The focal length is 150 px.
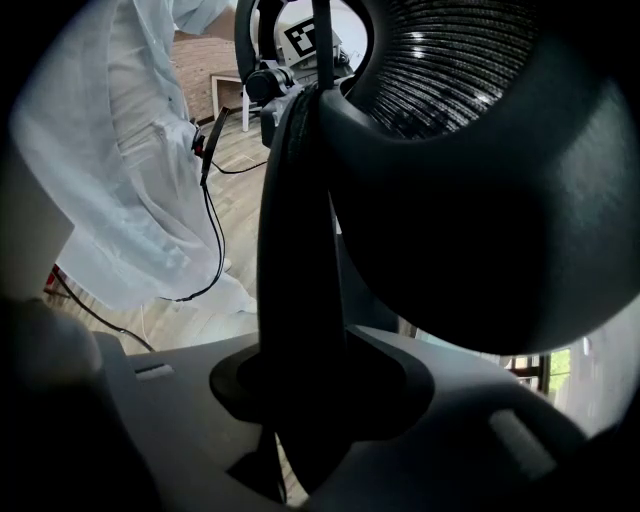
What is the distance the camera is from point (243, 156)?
4.990ft

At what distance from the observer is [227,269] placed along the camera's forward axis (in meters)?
0.960

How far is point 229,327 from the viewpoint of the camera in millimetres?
831

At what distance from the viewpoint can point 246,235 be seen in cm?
113.2

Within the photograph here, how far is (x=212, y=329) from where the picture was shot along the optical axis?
2.600 ft

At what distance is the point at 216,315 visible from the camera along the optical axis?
836 mm

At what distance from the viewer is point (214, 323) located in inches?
31.99

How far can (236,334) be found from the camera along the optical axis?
82.6 centimetres

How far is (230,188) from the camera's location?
4.256ft
